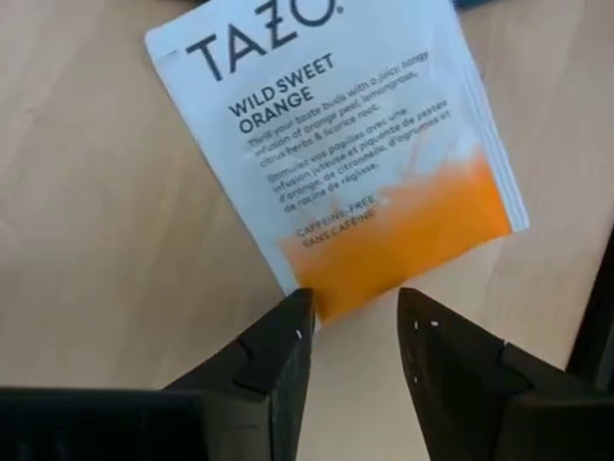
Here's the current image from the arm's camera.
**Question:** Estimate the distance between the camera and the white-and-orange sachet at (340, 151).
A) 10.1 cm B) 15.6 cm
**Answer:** A

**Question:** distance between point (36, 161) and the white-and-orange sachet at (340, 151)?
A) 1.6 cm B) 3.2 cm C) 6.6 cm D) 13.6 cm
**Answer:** C

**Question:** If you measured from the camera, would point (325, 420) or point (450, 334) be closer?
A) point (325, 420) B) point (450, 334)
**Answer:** B

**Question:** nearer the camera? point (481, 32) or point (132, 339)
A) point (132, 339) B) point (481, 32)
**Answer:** A

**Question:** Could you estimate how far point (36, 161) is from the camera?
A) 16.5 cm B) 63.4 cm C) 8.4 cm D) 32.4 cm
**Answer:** C

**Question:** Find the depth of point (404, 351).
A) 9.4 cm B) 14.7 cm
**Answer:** A

